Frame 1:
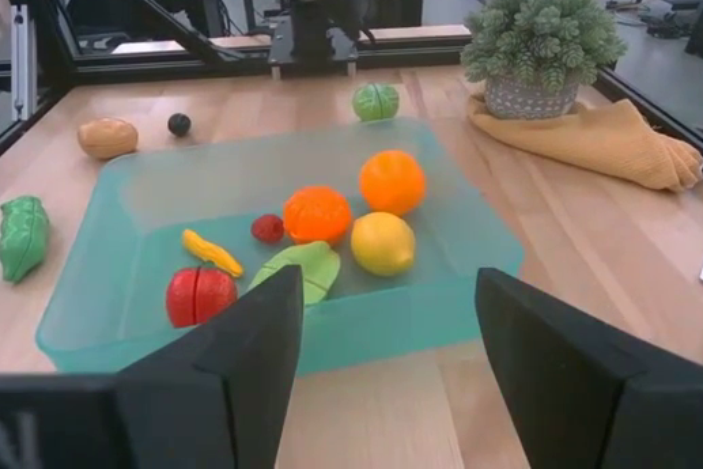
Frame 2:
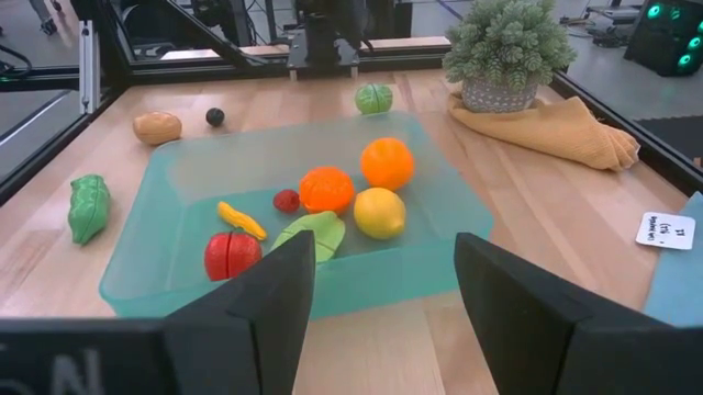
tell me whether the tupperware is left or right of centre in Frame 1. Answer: left
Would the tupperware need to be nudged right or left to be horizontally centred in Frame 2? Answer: right
